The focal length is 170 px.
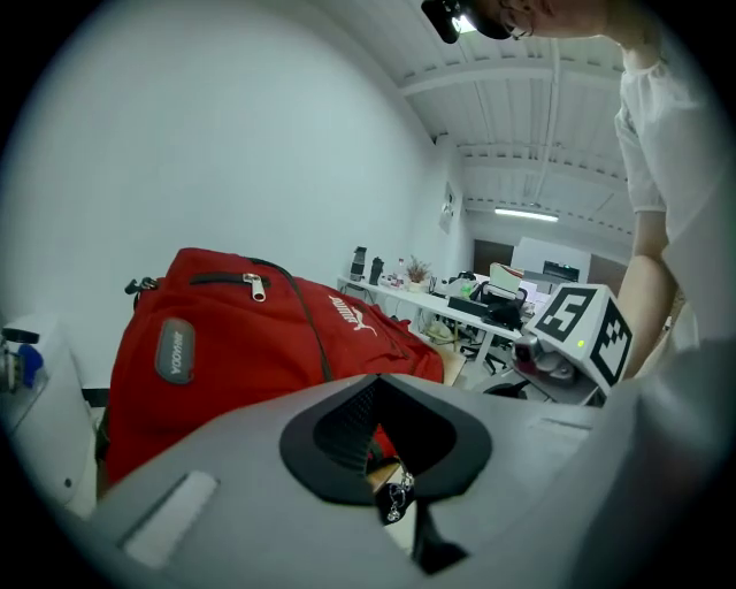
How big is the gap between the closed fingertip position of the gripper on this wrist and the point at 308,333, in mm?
89

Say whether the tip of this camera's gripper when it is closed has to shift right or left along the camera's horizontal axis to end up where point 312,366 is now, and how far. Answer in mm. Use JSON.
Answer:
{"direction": "left", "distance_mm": 56}

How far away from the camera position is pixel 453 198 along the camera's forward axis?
2113 mm

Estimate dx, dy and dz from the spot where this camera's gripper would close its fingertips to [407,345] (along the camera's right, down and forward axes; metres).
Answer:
(0.070, 0.059, 0.247)

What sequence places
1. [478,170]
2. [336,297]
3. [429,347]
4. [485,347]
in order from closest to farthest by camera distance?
1. [336,297]
2. [429,347]
3. [485,347]
4. [478,170]

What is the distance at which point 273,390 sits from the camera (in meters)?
0.096

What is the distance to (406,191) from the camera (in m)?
1.630

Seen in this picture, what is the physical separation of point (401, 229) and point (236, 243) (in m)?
1.494

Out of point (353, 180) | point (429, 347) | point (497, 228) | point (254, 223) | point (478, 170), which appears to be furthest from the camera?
point (497, 228)

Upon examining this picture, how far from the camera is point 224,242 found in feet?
2.156

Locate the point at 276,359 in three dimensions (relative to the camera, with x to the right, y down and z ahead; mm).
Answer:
(-70, 49, 114)

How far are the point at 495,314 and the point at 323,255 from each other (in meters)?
1.063

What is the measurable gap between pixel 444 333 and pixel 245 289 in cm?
209.7

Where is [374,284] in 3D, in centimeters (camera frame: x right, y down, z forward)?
(2.3, -5.8, 122.1)

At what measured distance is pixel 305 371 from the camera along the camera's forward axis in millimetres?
123

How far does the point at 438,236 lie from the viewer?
1.989m

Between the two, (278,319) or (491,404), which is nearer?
(491,404)

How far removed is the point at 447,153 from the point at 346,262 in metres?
1.957

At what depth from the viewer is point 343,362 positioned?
0.171 meters

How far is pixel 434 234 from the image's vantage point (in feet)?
6.119

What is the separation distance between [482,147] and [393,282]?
2467mm

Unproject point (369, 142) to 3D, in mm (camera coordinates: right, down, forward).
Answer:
(-11, -1173, 1098)

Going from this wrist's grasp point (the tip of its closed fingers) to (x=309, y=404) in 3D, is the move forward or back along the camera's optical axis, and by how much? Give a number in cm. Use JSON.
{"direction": "back", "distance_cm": 4.3}

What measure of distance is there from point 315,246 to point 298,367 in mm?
1043

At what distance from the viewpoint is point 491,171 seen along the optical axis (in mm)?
2197

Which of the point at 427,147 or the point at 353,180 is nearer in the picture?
the point at 353,180

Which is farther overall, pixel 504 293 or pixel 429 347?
pixel 504 293
